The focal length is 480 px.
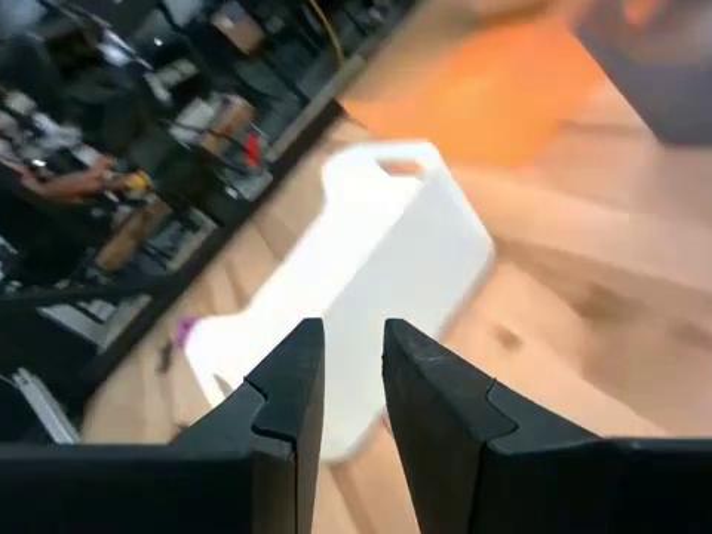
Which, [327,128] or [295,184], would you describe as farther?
[327,128]

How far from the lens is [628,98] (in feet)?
0.831

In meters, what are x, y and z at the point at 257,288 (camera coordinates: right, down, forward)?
(-0.083, 0.018, 0.401)

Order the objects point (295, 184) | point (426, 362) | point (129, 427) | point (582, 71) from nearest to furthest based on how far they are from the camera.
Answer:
point (426, 362), point (582, 71), point (129, 427), point (295, 184)

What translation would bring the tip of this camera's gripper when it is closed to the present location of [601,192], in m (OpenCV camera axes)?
(0.115, -0.055, 0.131)

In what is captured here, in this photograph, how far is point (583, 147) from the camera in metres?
0.265

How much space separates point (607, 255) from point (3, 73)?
440 millimetres

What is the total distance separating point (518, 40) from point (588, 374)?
11.00 inches

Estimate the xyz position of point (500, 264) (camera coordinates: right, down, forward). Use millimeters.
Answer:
(73, -1, 253)

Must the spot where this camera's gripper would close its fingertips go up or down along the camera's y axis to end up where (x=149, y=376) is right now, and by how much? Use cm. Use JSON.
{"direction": "down", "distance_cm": 8.4}

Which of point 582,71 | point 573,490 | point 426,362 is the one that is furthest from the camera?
point 582,71

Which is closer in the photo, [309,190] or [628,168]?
[628,168]

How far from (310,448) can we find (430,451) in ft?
0.064

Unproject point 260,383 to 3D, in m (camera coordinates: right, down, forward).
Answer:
(-0.015, 0.018, 0.073)

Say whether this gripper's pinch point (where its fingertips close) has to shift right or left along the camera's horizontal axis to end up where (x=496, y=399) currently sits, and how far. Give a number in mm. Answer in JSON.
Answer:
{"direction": "right", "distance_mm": 18}

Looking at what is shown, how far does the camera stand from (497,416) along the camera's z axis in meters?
0.067

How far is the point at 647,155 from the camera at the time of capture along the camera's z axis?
0.776 ft

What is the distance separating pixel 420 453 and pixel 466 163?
0.267m

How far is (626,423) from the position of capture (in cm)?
17.5

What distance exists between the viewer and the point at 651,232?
0.695 feet

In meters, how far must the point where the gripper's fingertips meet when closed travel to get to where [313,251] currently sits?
0.263

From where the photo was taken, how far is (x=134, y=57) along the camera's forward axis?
43.6cm

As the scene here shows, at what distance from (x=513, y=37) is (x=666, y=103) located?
6.70 inches

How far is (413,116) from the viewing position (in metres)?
0.410

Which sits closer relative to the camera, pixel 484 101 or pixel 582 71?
pixel 582 71

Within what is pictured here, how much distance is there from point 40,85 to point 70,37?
0.150ft

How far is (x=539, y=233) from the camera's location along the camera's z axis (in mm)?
249
